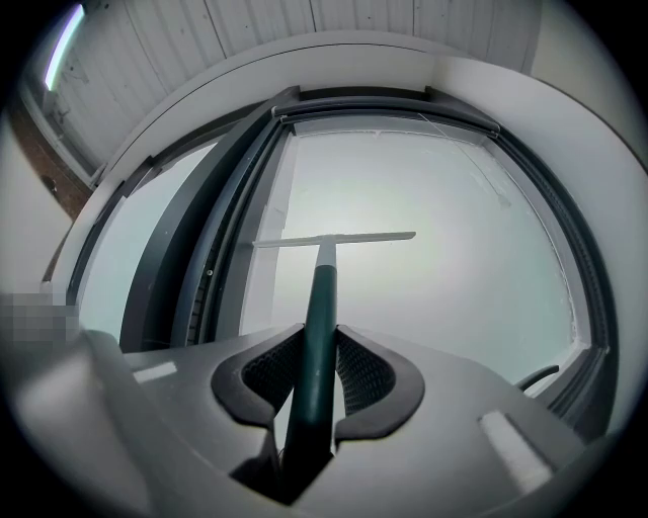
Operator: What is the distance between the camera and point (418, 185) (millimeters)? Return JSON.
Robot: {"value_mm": 280}
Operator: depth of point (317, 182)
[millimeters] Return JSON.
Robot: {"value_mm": 309}
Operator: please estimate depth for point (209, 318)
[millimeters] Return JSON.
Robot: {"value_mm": 141}
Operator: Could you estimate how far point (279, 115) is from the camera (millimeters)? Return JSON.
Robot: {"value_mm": 362}
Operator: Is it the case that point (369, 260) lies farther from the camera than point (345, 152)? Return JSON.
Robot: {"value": false}
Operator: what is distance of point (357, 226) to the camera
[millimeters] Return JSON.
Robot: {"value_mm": 246}
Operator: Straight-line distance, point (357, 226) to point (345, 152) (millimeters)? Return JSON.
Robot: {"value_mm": 250}
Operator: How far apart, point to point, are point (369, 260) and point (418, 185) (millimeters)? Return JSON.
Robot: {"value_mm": 214}
